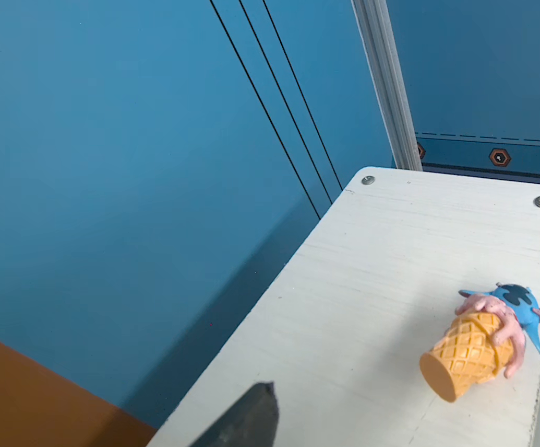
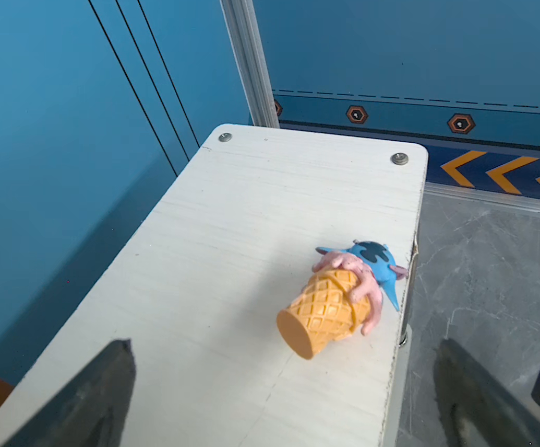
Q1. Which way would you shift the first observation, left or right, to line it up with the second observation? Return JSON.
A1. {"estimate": "left"}

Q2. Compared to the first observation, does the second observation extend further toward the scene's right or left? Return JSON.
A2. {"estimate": "right"}

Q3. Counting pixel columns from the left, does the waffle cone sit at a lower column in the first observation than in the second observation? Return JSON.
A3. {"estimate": "no"}

